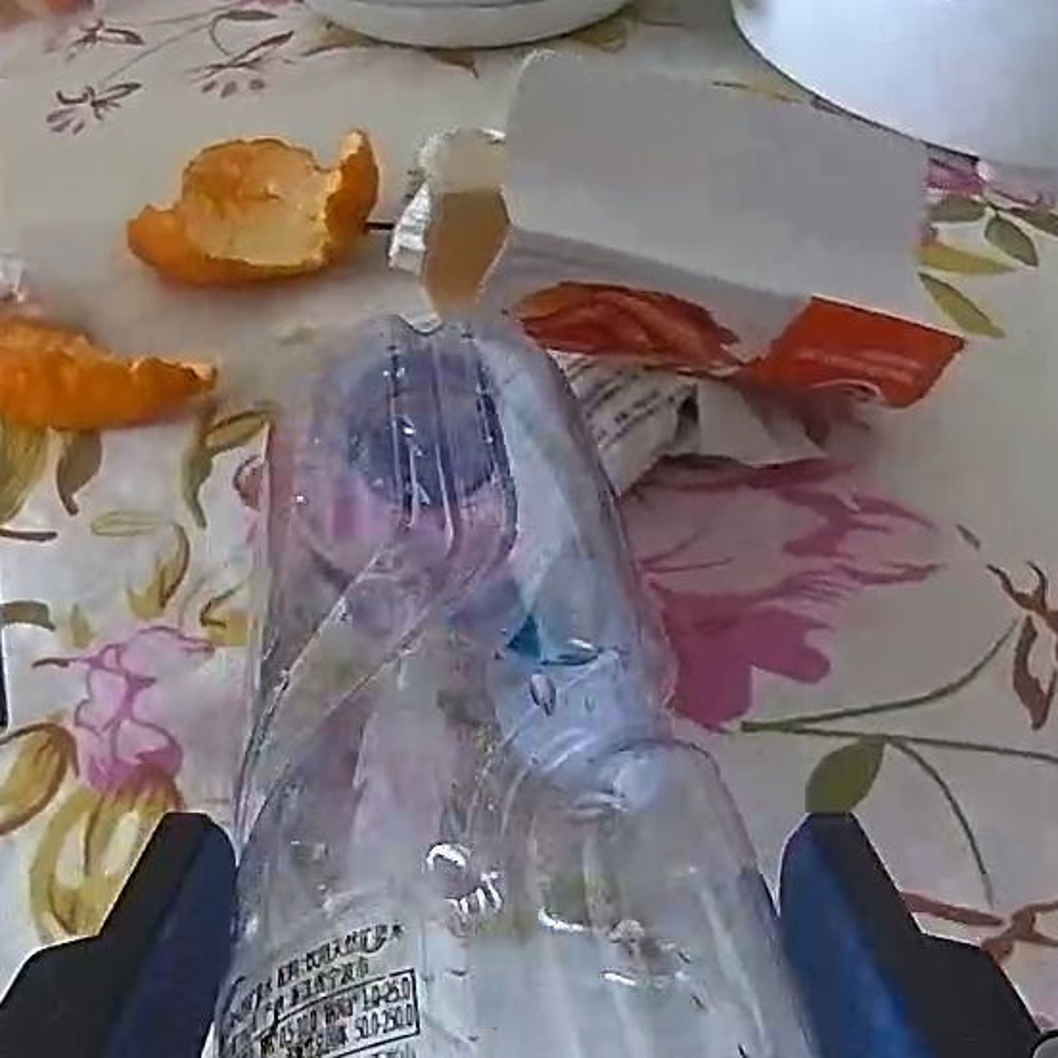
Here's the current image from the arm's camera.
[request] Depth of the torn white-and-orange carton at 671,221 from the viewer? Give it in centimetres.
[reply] 25.4 centimetres
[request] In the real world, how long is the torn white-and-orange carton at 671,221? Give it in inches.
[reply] 4.9 inches
